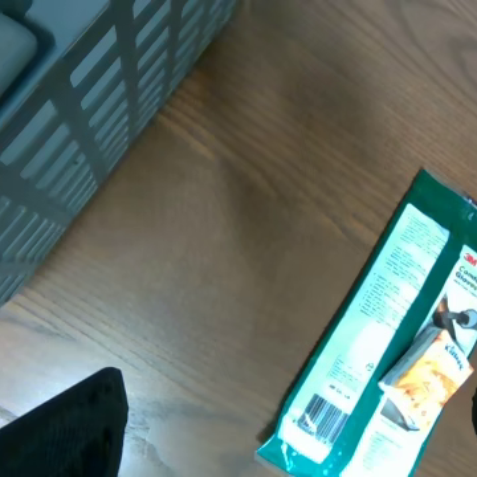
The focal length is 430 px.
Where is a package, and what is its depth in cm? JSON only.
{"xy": [429, 285], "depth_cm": 40.4}
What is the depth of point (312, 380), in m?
0.364
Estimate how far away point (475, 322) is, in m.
0.415
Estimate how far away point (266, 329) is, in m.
0.371
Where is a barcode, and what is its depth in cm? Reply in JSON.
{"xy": [321, 423], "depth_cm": 36.0}
